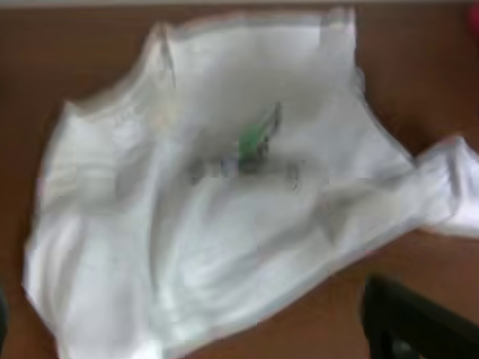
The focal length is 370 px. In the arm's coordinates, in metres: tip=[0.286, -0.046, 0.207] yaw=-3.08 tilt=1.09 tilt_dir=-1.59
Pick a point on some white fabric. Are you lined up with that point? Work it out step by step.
White fabric: pixel (168, 259)
Where the gripper would land if lowered vertically: below the image
Offset right in the image ≈ 0.018 m
Offset up in the image ≈ 0.093 m
Image right, in the arm's axes = (cos(yaw), sin(yaw)) = (cos(-3.08), sin(-3.08)) = (-0.998, -0.062)
Image up, in the arm's axes = (-sin(yaw), cos(yaw)) = (0.062, -0.998)
Move = offset right * image right + offset up * image up = 0.018 * (-0.998, -0.062) + 0.093 * (0.062, -0.998) = (-0.012, -0.094) m
New position = tip + move = (0.286, -0.046) + (-0.012, -0.094) = (0.274, -0.140) m
Length of the move = sqrt((-0.012)^2 + (-0.094)^2) = 0.095 m
Lined up (within 0.02 m)? 0.095 >= 0.02, so no
